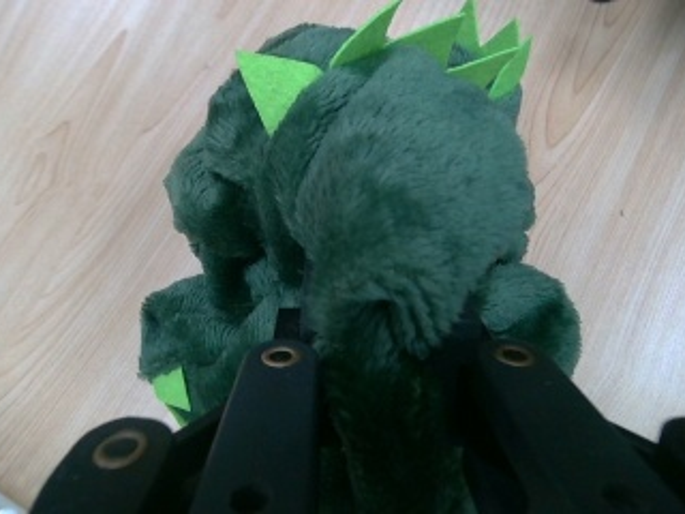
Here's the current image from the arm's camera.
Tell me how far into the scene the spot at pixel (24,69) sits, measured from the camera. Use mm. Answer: 294 millimetres.
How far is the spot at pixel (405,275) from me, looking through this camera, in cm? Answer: 7.8 centimetres.
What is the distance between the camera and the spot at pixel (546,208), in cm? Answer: 27.0 centimetres.
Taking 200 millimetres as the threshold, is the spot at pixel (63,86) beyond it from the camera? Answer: Yep.
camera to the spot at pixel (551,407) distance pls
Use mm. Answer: 63 millimetres.
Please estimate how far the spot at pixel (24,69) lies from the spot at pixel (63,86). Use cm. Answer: 3.1 centimetres.
